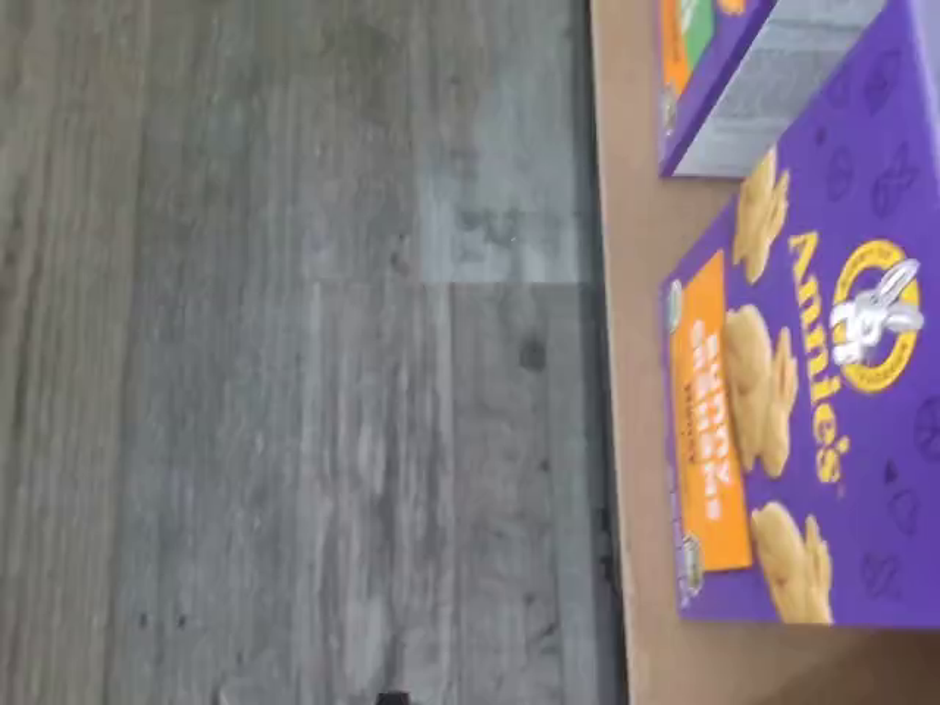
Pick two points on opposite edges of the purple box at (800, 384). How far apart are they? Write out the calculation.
Physical size: about 13.8 cm
Edge pixels: (800, 116), (800, 622)
Size in pixels = 622 - 116 = 506 px
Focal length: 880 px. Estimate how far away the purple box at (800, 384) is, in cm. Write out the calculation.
Depth = focal length * physical size / size in pixels = 880 * 13.8 / 506 = 24.0 cm
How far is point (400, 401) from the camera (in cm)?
43.3
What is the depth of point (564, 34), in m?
0.49
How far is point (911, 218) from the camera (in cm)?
19.1
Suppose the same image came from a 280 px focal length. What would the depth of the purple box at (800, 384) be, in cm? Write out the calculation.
Depth = focal length * physical size / size in pixels = 280 * 13.8 / 506 = 7.6 cm
